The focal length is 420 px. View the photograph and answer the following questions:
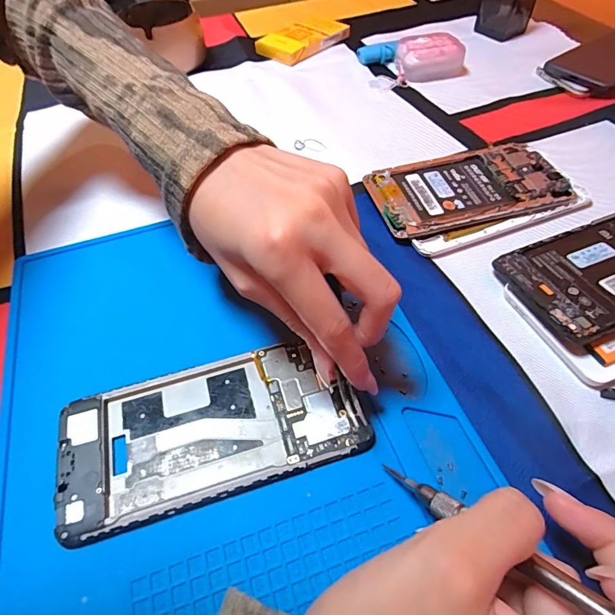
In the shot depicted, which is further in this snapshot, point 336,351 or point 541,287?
point 541,287

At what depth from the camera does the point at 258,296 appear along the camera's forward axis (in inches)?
7.84

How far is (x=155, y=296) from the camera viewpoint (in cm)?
27.8

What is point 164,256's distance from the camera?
0.972ft

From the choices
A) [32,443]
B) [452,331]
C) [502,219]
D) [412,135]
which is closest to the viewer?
[32,443]

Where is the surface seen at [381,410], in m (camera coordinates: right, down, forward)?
(0.038, 0.053, 0.219)

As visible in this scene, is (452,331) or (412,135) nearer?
(452,331)

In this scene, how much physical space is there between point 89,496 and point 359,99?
41.2 cm

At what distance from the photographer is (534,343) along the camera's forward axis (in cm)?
24.0

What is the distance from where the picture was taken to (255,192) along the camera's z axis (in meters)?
0.179

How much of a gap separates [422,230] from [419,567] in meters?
0.217

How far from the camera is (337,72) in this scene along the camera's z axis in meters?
0.461

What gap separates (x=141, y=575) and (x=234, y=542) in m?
0.040

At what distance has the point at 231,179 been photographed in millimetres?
189

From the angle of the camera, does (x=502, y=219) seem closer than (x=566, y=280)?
No

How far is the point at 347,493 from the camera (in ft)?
0.648

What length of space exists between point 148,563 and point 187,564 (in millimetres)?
17

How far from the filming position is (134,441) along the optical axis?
0.698 ft

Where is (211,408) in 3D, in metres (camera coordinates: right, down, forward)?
(-0.050, 0.053, 0.223)

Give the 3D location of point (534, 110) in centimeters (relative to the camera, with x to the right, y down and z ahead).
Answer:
(21.4, -18.6, 40.0)

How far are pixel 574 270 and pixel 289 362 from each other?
0.605ft

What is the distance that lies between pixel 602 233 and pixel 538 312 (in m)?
0.086

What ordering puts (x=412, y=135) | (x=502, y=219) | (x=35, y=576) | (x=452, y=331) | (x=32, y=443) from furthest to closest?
(x=412, y=135) → (x=502, y=219) → (x=452, y=331) → (x=32, y=443) → (x=35, y=576)
